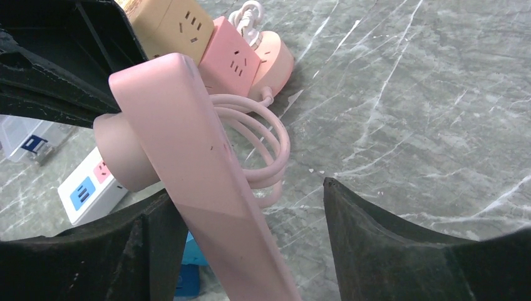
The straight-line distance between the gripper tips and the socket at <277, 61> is 0.160 m.
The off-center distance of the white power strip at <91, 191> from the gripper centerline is 0.214 m to the left.
